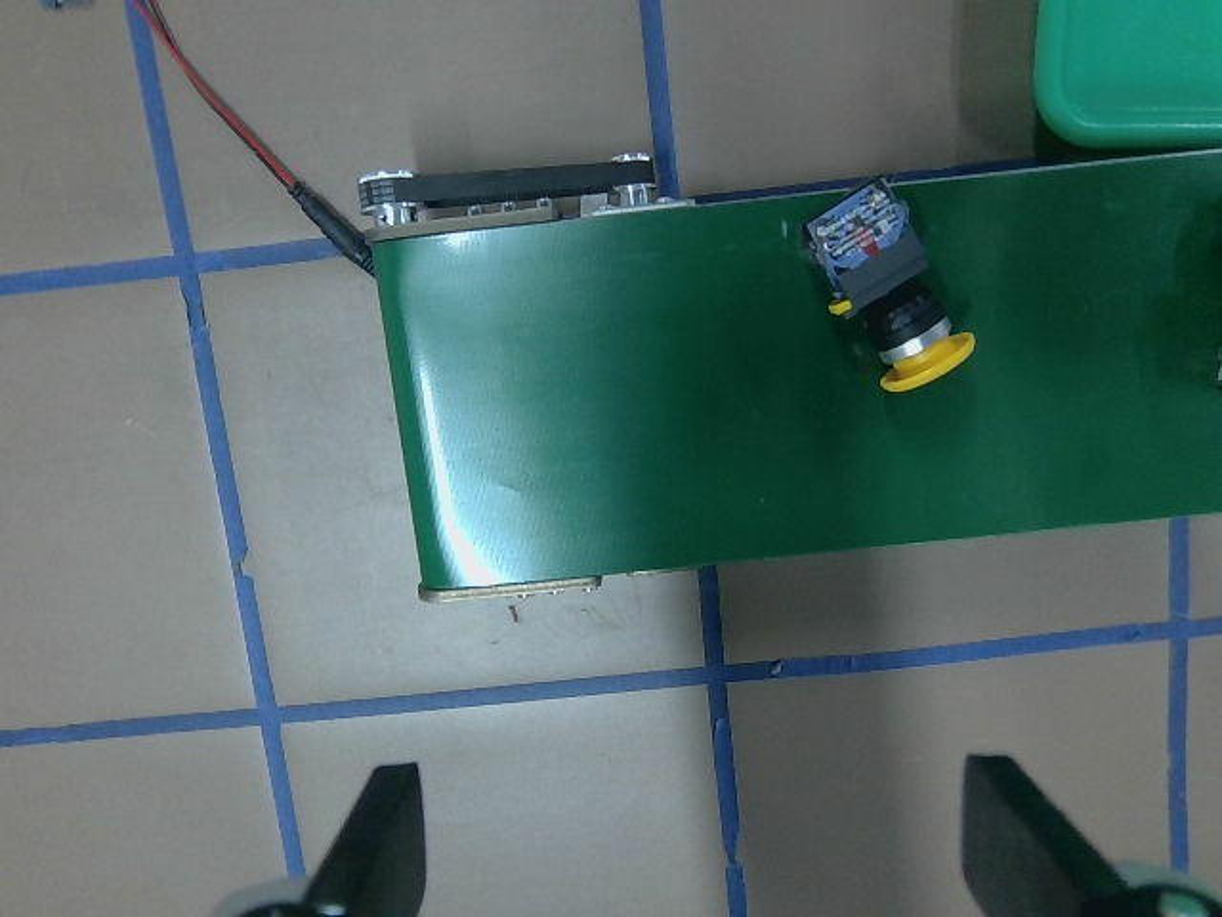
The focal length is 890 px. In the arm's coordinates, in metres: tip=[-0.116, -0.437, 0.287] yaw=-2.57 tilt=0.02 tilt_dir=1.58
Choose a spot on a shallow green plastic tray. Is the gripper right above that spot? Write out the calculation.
Shallow green plastic tray: at (1127, 67)
Going straight down, the gripper lands at: (655, 528)
Error right in the picture ≈ 0.223 m
Error up in the picture ≈ 0.199 m
Picture right, in the arm's axes = (cos(yaw), sin(yaw)) = (cos(-2.57), sin(-2.57)) = (-0.841, -0.541)
Picture up, in the arm's axes = (-sin(yaw), cos(yaw)) = (0.541, -0.841)
Move = error right · picture right + error up · picture up = 0.223 · (-0.841, -0.541) + 0.199 · (0.541, -0.841) = (-0.080, -0.288) m
New position = tip + move = (-0.116, -0.437) + (-0.080, -0.288) = (-0.196, -0.725) m
Length of the move = √((-0.080)² + (-0.288)²) = 0.299 m
Lined up (within 0.02 m)? 0.299 ≥ 0.02, so no
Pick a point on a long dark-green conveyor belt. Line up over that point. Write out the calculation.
Long dark-green conveyor belt: at (634, 390)
Going straight down, the gripper lands at: (655, 528)
Error right in the picture ≈ -0.008 m
Error up in the picture ≈ 0.058 m
Picture right, in the arm's axes = (cos(yaw), sin(yaw)) = (cos(-2.57), sin(-2.57)) = (-0.841, -0.541)
Picture up, in the arm's axes = (-sin(yaw), cos(yaw)) = (0.541, -0.841)
Move = error right · picture right + error up · picture up = -0.008 · (-0.841, -0.541) + 0.058 · (0.541, -0.841) = (0.038, -0.044) m
New position = tip + move = (-0.116, -0.437) + (0.038, -0.044) = (-0.078, -0.481) m
Length of the move = √(0.038² + (-0.044)²) = 0.058 m
Lined up before moving (within 0.02 m)? 0.058 ≥ 0.02, so no
